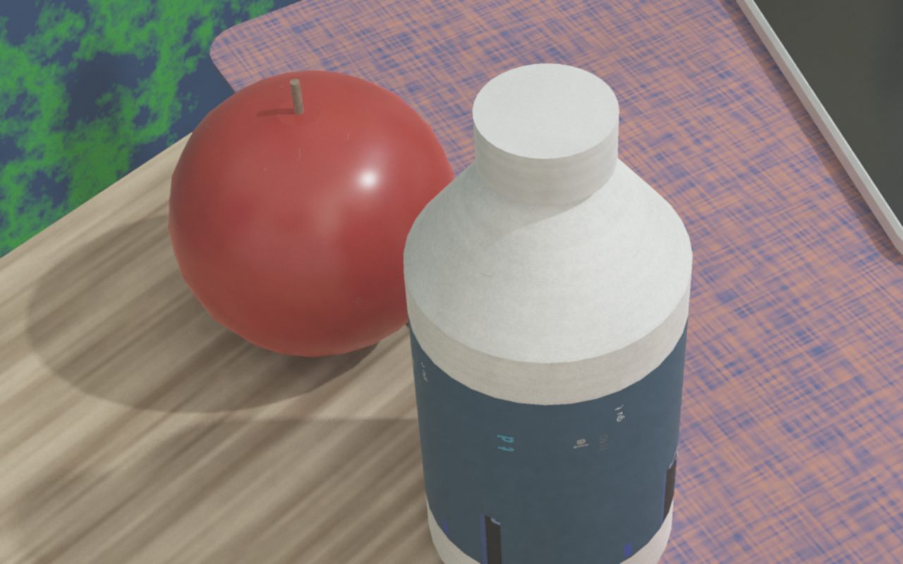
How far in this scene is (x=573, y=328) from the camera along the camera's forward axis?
35.1 centimetres

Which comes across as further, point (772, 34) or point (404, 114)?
point (772, 34)

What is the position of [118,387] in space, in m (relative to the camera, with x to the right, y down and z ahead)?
(-0.096, 0.030, 0.483)

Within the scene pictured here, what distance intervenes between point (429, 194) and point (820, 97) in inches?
6.28

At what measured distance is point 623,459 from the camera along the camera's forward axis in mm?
383

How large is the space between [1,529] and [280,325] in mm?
93

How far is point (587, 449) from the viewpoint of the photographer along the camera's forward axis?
0.374 meters

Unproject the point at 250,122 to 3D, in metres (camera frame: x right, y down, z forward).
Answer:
(-0.053, -0.043, 0.446)

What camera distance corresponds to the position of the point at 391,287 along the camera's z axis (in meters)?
0.446

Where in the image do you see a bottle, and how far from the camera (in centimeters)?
(548, 335), 35.1 centimeters

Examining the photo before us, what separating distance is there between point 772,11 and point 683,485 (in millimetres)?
200

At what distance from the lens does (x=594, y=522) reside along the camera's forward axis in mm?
395

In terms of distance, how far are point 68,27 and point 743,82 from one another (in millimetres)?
369

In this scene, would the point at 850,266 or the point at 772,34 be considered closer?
the point at 850,266

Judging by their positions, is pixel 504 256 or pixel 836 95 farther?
pixel 836 95

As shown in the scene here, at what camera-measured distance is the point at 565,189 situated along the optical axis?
0.340m

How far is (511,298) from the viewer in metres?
0.351

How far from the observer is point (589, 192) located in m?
0.344
